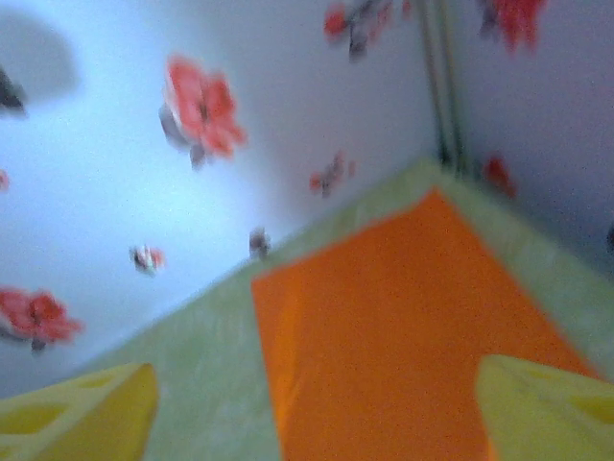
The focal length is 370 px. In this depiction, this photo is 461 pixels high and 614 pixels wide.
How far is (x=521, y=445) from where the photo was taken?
0.248 ft

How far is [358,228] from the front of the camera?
0.507 m

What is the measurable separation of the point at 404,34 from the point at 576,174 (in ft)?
0.810

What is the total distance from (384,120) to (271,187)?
174 mm

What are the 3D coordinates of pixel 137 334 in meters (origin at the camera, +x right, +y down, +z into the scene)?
(-0.246, 0.148, 0.531)

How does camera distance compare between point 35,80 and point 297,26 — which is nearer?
point 35,80

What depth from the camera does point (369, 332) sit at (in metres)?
0.402

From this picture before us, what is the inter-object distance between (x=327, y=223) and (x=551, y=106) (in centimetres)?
29.5

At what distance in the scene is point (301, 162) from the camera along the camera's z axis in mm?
486

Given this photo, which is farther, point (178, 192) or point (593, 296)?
point (178, 192)

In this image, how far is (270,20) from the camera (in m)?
0.381

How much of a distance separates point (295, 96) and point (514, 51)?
0.231m

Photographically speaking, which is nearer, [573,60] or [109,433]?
[109,433]

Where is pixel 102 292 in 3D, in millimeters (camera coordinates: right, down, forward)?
(-268, 79, 478)

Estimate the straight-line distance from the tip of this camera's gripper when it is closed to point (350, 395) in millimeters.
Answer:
302

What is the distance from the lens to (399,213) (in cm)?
49.6

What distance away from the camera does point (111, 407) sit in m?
0.075

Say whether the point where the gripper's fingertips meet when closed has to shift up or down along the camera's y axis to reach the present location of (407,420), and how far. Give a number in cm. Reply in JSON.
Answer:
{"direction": "down", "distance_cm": 13.3}

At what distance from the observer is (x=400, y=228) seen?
1.572 feet

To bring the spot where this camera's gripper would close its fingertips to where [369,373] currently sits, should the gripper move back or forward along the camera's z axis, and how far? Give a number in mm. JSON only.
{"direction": "forward", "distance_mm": 280}

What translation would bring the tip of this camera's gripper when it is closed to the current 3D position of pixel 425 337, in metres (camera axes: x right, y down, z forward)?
(0.115, 0.071, 0.282)

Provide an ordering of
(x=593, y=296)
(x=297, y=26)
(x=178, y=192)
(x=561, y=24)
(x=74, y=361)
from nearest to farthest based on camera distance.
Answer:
(x=561, y=24)
(x=593, y=296)
(x=297, y=26)
(x=178, y=192)
(x=74, y=361)

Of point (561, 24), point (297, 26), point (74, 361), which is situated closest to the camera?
point (561, 24)

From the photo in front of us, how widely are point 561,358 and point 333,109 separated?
1.153 feet

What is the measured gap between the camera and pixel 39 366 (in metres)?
0.503

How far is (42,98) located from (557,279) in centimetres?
52.3

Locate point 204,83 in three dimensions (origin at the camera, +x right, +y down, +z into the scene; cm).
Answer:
(-11.0, -15.5, 39.1)
